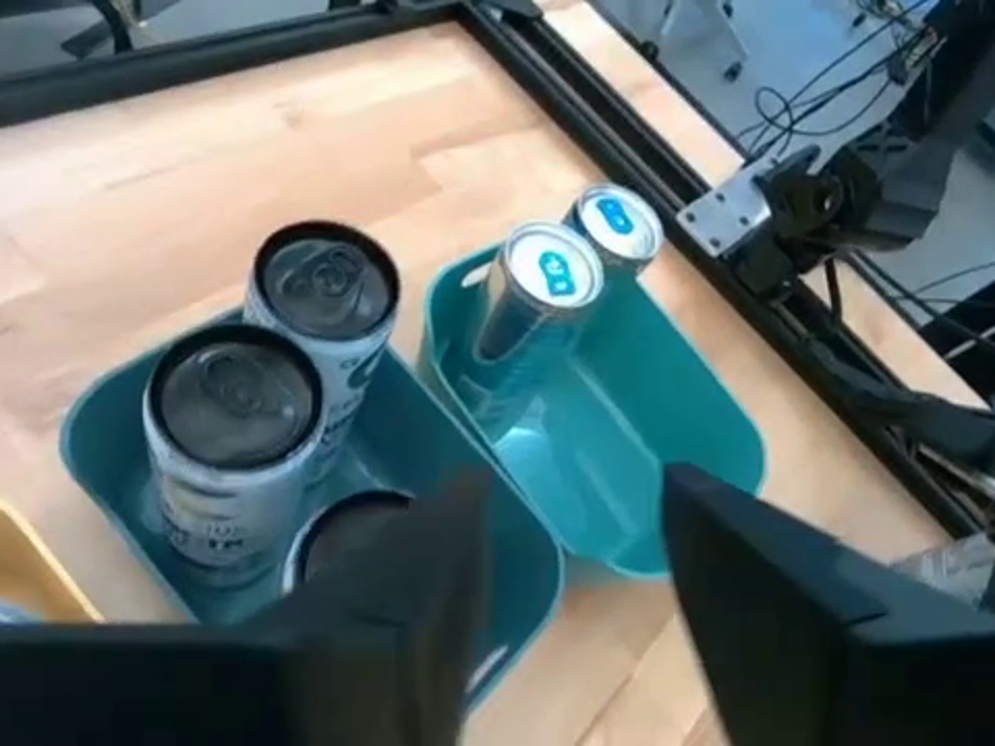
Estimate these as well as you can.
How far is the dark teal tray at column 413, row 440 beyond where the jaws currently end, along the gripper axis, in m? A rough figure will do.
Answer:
0.22
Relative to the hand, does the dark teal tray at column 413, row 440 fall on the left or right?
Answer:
left
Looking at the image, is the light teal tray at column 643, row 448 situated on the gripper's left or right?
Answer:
right
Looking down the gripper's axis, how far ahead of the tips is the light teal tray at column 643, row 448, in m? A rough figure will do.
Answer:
0.32
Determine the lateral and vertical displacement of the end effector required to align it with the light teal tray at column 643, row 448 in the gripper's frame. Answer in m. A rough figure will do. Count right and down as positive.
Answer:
[0.08, 0.15]
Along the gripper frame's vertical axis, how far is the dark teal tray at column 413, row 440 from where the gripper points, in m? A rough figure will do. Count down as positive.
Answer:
0.09
